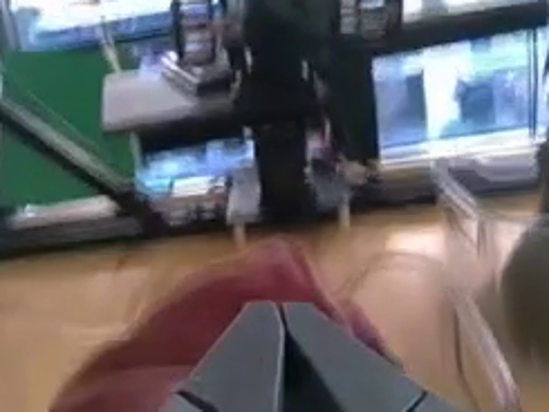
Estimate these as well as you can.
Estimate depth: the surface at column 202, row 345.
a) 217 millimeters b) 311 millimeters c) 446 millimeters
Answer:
b) 311 millimeters
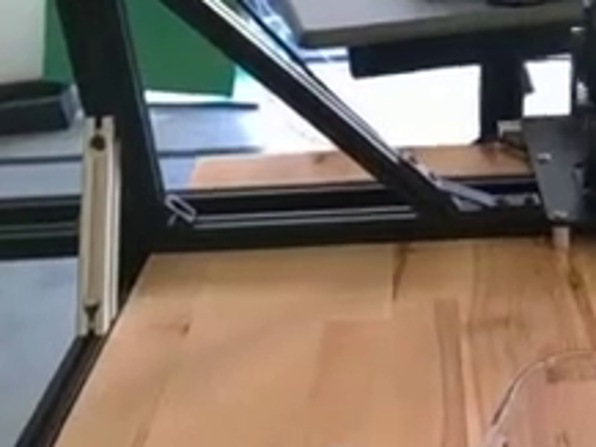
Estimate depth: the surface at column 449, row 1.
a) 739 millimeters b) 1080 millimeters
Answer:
b) 1080 millimeters
